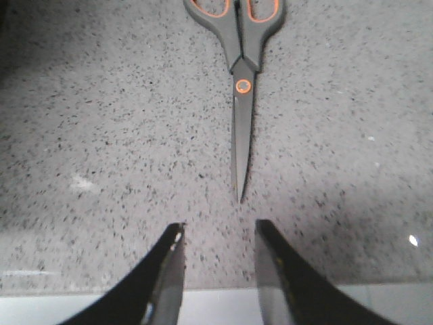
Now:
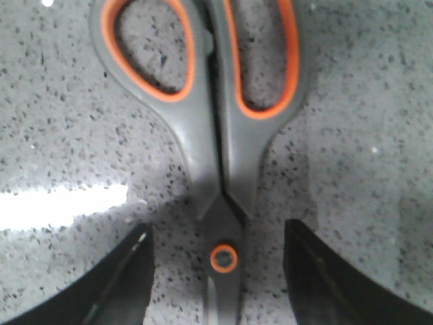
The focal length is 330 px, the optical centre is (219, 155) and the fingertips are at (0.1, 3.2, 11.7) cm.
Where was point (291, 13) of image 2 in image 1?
out of view
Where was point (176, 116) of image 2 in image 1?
[219, 24]
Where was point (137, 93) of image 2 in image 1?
[201, 15]
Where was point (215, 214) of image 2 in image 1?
[238, 67]
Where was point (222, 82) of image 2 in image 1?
[242, 9]
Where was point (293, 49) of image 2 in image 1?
out of view
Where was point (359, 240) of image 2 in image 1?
[324, 88]
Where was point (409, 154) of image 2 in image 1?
[347, 45]
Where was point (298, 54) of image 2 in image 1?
out of view
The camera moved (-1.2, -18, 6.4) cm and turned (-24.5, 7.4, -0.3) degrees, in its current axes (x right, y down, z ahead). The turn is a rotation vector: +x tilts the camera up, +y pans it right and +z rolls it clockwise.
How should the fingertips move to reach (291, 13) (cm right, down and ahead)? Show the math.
Same point in image 1: out of view, so can't triangulate
Estimated depth: about 12.3 cm
Right of the camera = (x - centre x) * depth / focal length = (291 - 219) * 12.3 / 330 = 2.7 cm
Down from the camera = (y - centre y) * depth / focal length = (13 - 155) * 12.3 / 330 = -5.3 cm
Offset = (right, down, depth) - fingertips = (2.7, -5.3, 12.3) - (0.1, 3.2, 11.7) = (2.6, -8.5, 0.6) cm
Would the fingertips close on that exact spot? no
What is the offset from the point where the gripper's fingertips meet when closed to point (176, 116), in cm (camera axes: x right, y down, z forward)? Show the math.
Same point in image 1: (219, 24)
Lens distortion: small
With the camera's turn undone = (219, 24) rotated by (24.5, -7.4, 0.3) degrees = (169, -192)
Shift in y = -192 - 116 = -308 px
Pixels from centre = -192 - 155 = -347 px
Depth = (focal length * move down - pixels from centre * move ahead) / shift = (330 * (-18) - (-347) * 6.4) / (-308) = (-5940 - (-2220.8)) / (-308) = -3719.2 / (-308) = 12.1 cm
Right of the camera = (x - centre x) * depth / focal length = (176 - 219) * 12.1 / 330 = -1.6 cm
Down from the camera = (y - centre y) * depth / focal length = (116 - 155) * 12.1 / 330 = -1.4 cm
Offset = (right, down, depth) - fingertips = (-1.6, -1.4, 12.1) - (0.1, 3.2, 11.7) = (-1.7, -4.6, 0.4) cm
Would the fingertips close on that exact spot? no
